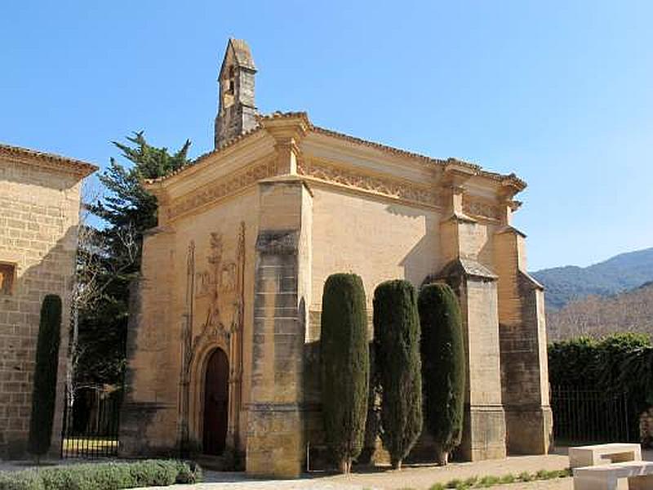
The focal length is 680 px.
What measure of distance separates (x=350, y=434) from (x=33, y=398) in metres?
7.20

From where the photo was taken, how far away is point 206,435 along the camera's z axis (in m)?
15.7

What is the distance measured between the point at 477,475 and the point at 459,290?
15.4ft

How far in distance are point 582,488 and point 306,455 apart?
205 inches

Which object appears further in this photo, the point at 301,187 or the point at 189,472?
the point at 301,187

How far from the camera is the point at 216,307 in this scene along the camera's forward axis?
15.6 m

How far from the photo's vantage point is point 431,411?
14109 mm

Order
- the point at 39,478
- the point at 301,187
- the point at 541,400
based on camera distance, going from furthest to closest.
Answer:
the point at 541,400 → the point at 301,187 → the point at 39,478

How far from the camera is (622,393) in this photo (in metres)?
18.9

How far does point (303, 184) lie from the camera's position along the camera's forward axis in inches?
540

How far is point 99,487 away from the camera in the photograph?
33.1 ft

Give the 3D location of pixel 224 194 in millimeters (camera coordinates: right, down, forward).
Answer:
(-2417, -1184, 16156)

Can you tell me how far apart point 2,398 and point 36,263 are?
3.21 meters

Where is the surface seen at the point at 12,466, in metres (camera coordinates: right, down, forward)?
(-6.45, 4.55, 14.06)

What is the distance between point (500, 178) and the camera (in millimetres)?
17906

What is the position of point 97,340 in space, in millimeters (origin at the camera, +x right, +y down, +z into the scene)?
(-8578, 3563, 25656)

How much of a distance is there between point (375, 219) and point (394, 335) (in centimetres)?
309

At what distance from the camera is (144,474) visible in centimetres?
1088

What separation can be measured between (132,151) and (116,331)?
26.7 ft

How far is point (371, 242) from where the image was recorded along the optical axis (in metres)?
15.3

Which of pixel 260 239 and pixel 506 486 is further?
pixel 260 239

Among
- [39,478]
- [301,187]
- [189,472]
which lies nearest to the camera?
[39,478]

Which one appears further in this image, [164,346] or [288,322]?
[164,346]
